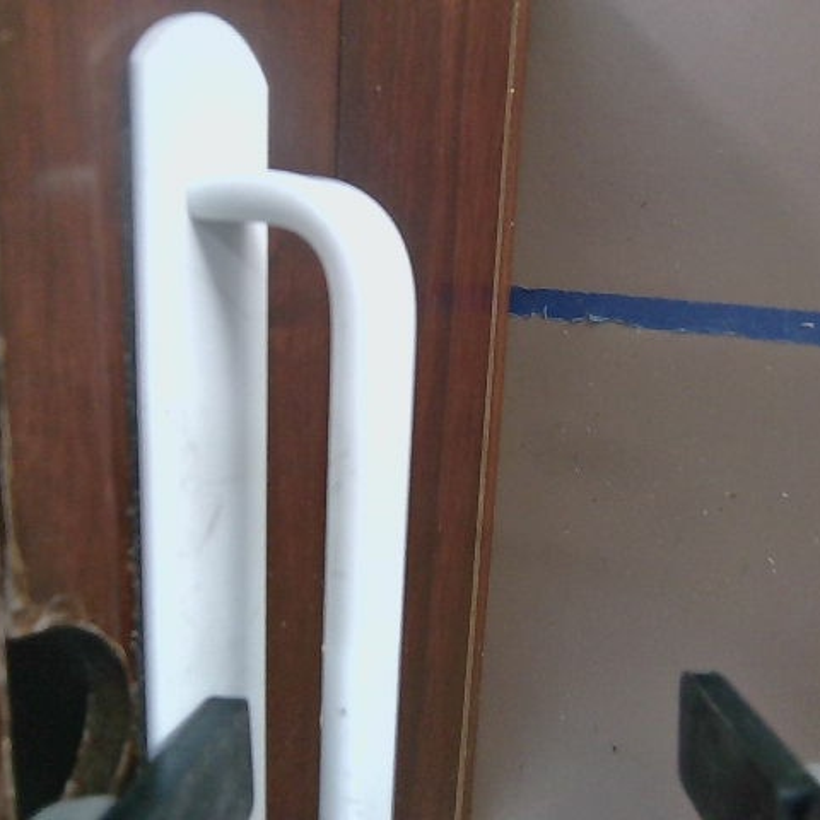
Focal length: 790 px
Would the gripper still be short of the drawer at (422, 154) after advancing 0.058m in the direction it points?
A: No
B: Yes
Answer: A
From the gripper's perspective, how far above or below its aim is the drawer at (422, 154)?
A: up 0.12m
B: down 0.12m
Answer: A
